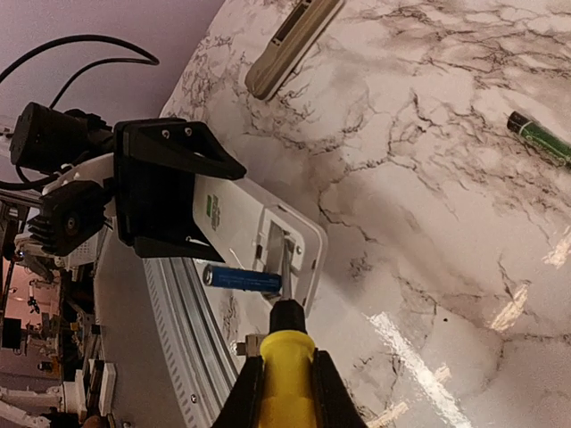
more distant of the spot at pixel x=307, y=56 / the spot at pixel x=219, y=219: The spot at pixel x=307, y=56.
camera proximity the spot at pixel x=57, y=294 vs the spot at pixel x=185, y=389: The spot at pixel x=185, y=389.
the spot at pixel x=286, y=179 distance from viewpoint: 9.6 inches.
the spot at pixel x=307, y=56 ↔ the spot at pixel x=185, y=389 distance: 14.5 inches.
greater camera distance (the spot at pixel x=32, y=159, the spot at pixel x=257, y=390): The spot at pixel x=32, y=159.
